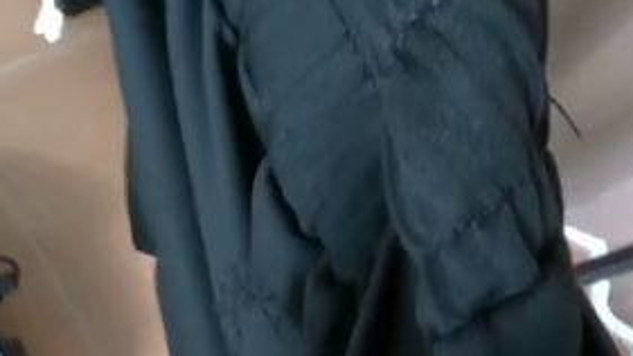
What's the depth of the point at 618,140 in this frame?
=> 1.19 m
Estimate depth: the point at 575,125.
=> 1.28 m
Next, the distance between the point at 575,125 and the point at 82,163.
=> 0.85 m
